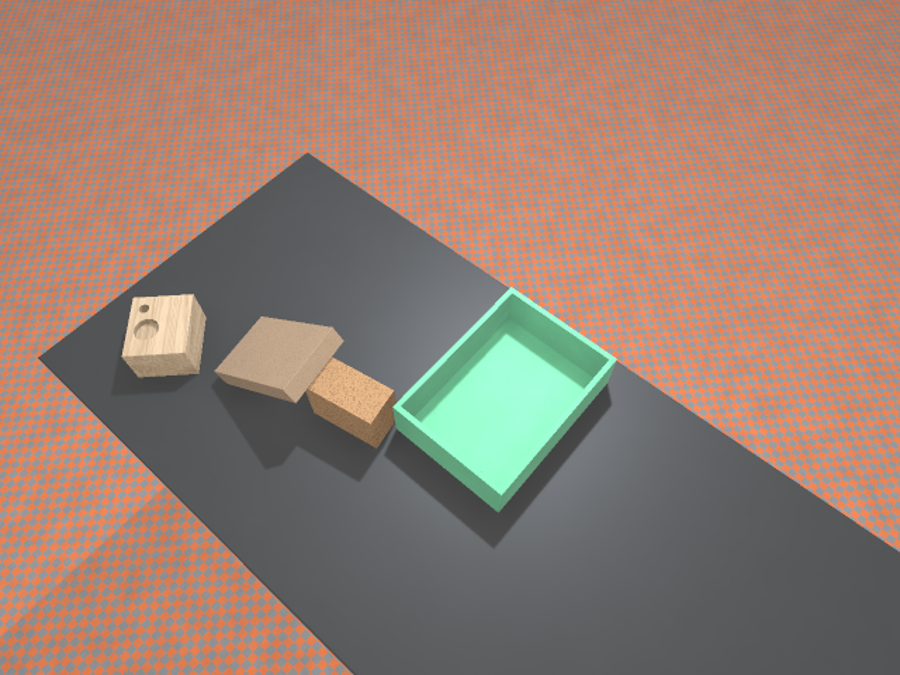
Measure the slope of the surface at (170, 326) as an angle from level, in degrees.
around 0°
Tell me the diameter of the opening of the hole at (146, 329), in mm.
around 33 millimetres
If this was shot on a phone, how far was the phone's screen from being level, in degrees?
around 31°
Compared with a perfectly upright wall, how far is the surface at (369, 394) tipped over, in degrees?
around 90°
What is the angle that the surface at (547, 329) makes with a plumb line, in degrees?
around 0°
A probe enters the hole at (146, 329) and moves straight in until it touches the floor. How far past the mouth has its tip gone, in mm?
around 10 millimetres
